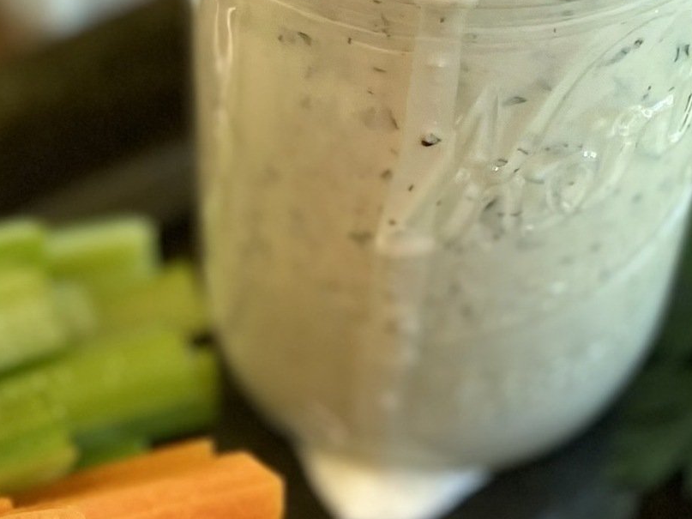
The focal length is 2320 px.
Please report the distance between the lens and the spot at (586, 22).
[1] 0.299 m
[2] 0.184 m
[3] 0.113 m
Answer: 1
Compute the depth of the mason jar at (512, 98) in camera coordinates.
[1] 0.211 m
[2] 0.304 m
Answer: 2
Estimate depth: the spot at (175, 401).
[1] 0.640 m
[2] 0.211 m
[3] 0.367 m
Answer: 3
Find the distance between the carrot stick at (187, 515) and the celery stick at (139, 387).
[1] 0.009 m
[2] 0.020 m
[3] 0.044 m
Answer: 3
What depth would a depth sensor at the camera report for the celery stick at (139, 387)?
[1] 0.540 m
[2] 0.364 m
Answer: 2
The green herb leaf at (684, 427) is how far from the camera?
[1] 0.369 m
[2] 0.259 m
Answer: 1
the camera and the spot at (258, 3) less than 0.2 m apart?
[1] Yes
[2] No
Answer: 2
